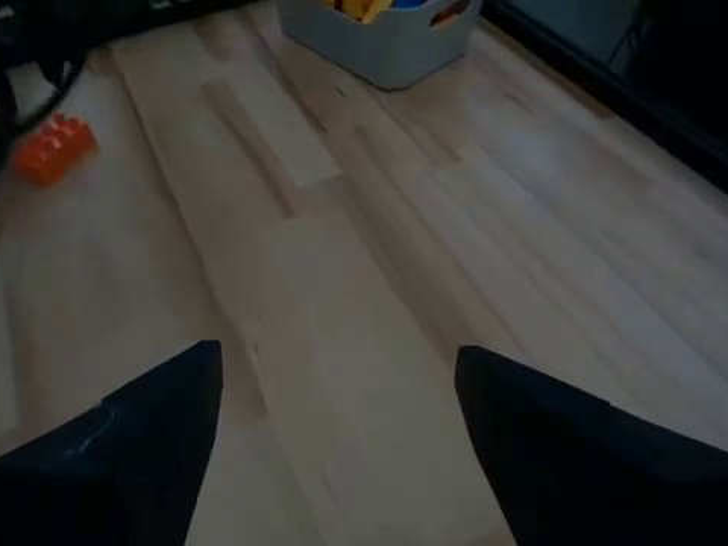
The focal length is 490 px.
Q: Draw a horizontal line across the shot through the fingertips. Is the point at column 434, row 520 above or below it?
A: Below.
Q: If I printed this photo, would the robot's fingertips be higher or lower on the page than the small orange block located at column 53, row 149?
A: Lower.
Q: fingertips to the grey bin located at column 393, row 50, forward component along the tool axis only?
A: 37.9 centimeters.
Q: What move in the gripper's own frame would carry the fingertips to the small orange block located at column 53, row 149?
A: 21.9 centimeters to the left; 1.0 centimeters up; 33.0 centimeters forward.
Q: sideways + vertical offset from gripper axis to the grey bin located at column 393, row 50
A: 7.3 centimeters to the right; 8.9 centimeters up.
